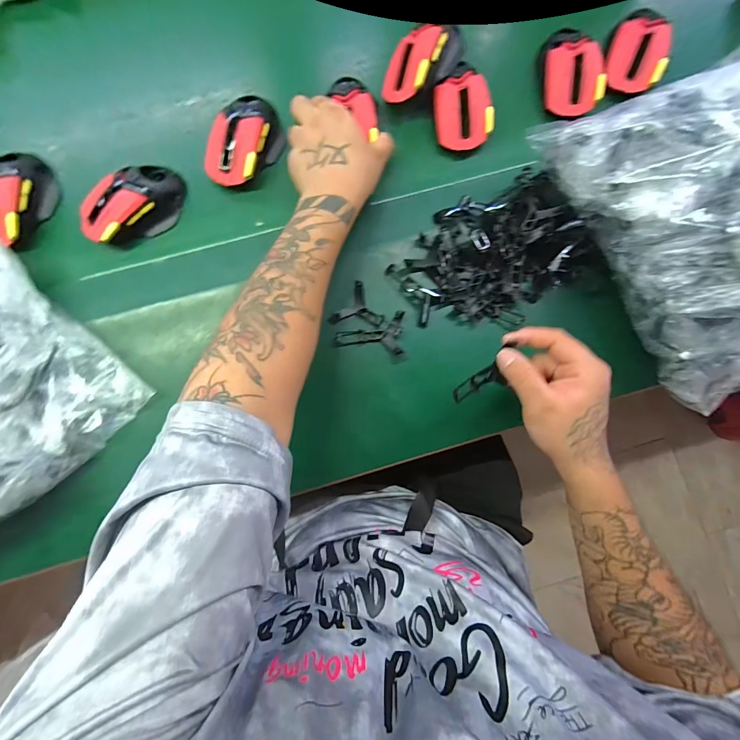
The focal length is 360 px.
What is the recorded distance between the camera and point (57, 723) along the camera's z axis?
148 millimetres

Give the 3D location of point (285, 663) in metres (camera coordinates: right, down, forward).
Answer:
(-0.051, 0.179, 0.220)

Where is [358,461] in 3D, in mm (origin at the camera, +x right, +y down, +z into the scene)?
(-13, 101, 399)

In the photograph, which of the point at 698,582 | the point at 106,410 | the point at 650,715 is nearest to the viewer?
the point at 650,715

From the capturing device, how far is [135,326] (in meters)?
0.410

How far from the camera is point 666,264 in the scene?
1.107 feet

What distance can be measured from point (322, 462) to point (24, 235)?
1.386 ft

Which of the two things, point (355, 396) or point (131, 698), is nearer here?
point (131, 698)

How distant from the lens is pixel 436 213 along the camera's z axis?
16.76 inches

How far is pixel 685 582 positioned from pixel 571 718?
124.5 centimetres

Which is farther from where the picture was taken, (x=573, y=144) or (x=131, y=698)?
(x=573, y=144)

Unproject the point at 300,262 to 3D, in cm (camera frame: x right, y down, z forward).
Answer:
(-6.1, -9.4, 31.9)

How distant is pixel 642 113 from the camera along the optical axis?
0.316 m

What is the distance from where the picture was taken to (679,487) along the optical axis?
107.8 centimetres

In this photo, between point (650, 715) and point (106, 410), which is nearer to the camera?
point (650, 715)

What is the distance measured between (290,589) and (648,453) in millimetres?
1180

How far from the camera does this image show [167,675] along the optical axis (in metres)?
0.166

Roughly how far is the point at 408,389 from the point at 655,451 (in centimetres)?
107.5

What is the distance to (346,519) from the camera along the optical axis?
1.373 feet

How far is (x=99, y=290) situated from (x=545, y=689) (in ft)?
1.886

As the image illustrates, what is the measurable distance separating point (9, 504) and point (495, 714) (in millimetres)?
450

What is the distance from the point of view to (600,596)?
1.099 ft

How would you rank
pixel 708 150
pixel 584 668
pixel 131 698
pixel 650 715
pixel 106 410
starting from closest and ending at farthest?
pixel 131 698, pixel 650 715, pixel 584 668, pixel 708 150, pixel 106 410
